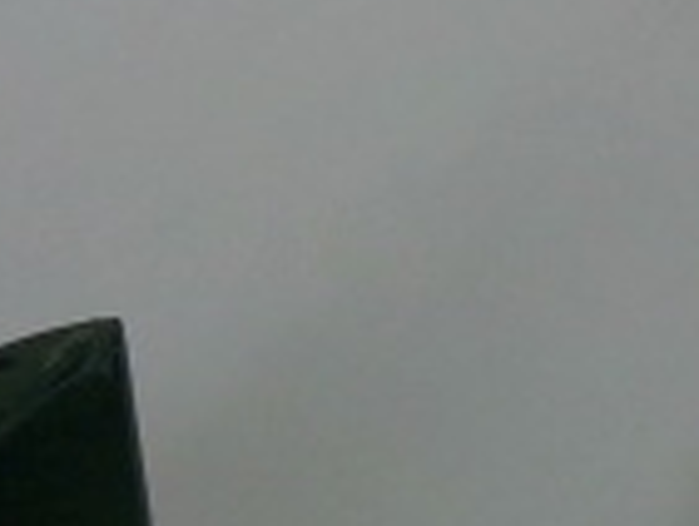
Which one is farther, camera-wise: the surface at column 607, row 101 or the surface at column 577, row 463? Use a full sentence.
Of the surface at column 607, row 101 and the surface at column 577, row 463, the more remote from the camera is the surface at column 607, row 101.

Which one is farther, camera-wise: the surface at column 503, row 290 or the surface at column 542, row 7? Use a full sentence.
Of the surface at column 503, row 290 and the surface at column 542, row 7, the more remote from the camera is the surface at column 542, row 7.

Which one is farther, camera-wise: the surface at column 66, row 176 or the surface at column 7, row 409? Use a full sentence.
Of the surface at column 66, row 176 and the surface at column 7, row 409, the more remote from the camera is the surface at column 66, row 176.

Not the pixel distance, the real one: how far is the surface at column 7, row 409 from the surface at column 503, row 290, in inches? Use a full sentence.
Between the surface at column 7, row 409 and the surface at column 503, row 290, the distance is 6 inches.

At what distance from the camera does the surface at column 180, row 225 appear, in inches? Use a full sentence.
The surface at column 180, row 225 sits 9 inches from the camera.

